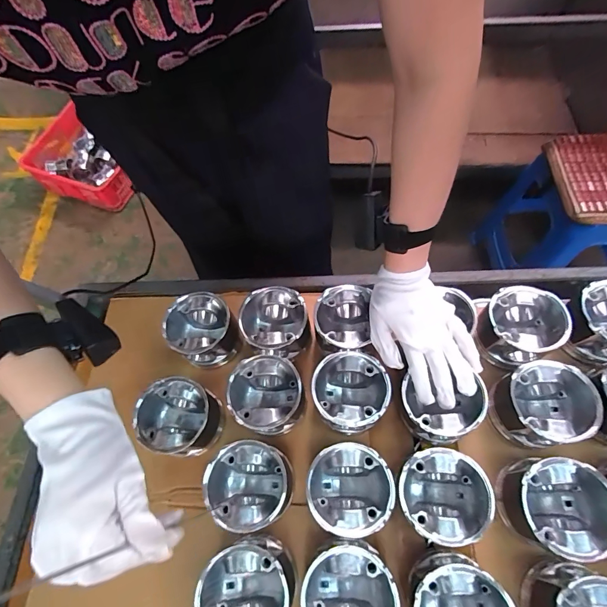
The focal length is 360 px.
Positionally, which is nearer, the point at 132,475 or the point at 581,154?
the point at 132,475

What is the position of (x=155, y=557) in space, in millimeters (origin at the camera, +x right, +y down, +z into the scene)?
(-102, 175, 250)

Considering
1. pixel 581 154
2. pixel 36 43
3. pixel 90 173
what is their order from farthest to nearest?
pixel 90 173
pixel 581 154
pixel 36 43

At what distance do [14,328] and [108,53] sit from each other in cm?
22.3

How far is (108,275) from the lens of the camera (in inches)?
55.15

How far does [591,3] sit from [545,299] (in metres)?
1.093

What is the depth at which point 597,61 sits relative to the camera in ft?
3.569

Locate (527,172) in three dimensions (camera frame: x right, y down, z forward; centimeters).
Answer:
(65.7, -38.4, 106.3)

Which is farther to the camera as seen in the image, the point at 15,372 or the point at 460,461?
the point at 460,461

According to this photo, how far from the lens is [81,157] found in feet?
4.889

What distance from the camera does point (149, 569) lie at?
1.539 feet

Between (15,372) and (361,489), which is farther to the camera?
(361,489)

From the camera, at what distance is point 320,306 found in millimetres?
504

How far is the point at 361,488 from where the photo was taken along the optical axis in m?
0.444

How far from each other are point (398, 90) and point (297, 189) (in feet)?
0.871

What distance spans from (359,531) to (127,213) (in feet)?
5.001

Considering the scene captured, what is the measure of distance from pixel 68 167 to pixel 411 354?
64.03 inches

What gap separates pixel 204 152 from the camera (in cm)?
48.1

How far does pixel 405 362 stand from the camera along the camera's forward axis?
1.459 ft

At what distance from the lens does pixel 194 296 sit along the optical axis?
0.510 m

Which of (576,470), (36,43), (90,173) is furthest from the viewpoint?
(90,173)

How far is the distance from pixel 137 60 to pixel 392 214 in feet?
0.905

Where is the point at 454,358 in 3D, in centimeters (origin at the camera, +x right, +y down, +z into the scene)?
(18.0, 6.5, 43.4)
